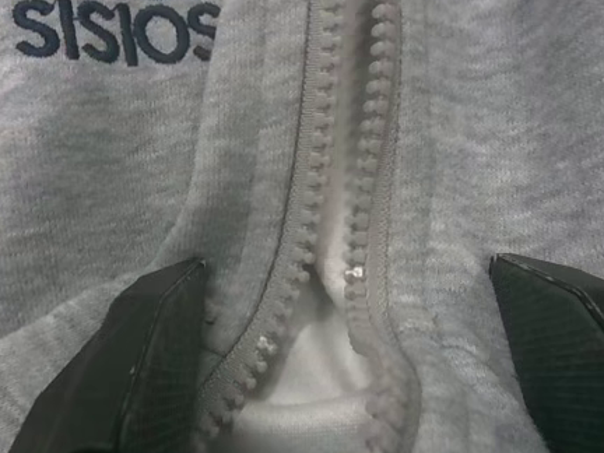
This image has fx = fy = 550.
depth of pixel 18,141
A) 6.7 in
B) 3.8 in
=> B) 3.8 in
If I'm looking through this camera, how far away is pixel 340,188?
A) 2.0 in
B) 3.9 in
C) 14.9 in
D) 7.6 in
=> B) 3.9 in
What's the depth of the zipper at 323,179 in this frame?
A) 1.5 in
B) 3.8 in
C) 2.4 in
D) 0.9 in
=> B) 3.8 in
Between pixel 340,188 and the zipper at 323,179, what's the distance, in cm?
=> 0.3 cm
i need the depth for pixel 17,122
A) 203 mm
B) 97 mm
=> B) 97 mm
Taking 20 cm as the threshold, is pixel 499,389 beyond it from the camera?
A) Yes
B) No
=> B) No
